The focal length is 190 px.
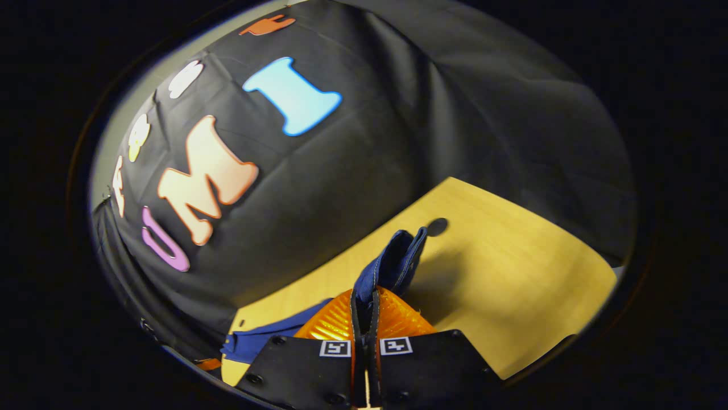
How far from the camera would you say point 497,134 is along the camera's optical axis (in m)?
0.44

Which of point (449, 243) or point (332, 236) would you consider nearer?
point (449, 243)

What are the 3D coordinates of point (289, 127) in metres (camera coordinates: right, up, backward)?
(-0.180, 0.227, -0.374)

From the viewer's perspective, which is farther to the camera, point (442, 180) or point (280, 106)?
point (442, 180)

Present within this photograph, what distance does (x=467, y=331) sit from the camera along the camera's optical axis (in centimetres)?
14.4

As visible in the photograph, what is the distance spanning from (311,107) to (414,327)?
1.566 ft

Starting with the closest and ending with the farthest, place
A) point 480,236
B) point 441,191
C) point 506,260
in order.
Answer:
point 506,260, point 480,236, point 441,191

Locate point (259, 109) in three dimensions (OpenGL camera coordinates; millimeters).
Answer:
(-270, 292, -343)

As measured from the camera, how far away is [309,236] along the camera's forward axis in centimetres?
50.1

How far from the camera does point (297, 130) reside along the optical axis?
1.249ft

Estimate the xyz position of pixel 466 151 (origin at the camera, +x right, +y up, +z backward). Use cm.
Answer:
(31.4, 20.5, -47.4)

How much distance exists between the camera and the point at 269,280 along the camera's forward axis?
54.0 cm

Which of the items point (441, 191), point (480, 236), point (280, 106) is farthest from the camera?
point (441, 191)

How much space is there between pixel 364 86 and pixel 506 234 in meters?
0.47

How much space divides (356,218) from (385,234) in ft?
0.32

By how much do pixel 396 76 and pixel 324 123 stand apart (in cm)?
25.2

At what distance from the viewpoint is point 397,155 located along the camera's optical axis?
449 millimetres

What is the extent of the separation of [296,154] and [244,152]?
146 mm

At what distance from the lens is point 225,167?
1.235ft

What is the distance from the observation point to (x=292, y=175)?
0.42 m

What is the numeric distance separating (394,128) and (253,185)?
40.5 cm

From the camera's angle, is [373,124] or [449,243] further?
[373,124]

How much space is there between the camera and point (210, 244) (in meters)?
0.43
